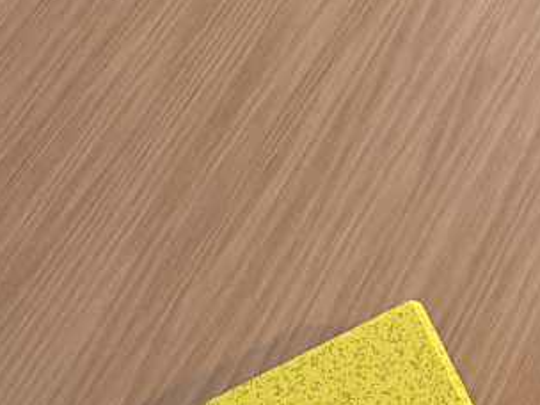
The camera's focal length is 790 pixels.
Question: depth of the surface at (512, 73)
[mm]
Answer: 222

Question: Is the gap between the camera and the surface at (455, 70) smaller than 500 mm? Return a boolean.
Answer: true

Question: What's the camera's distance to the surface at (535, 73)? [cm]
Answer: 22.0

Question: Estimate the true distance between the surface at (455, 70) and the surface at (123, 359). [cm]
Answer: 12.5

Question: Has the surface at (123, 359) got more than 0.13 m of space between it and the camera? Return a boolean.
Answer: true

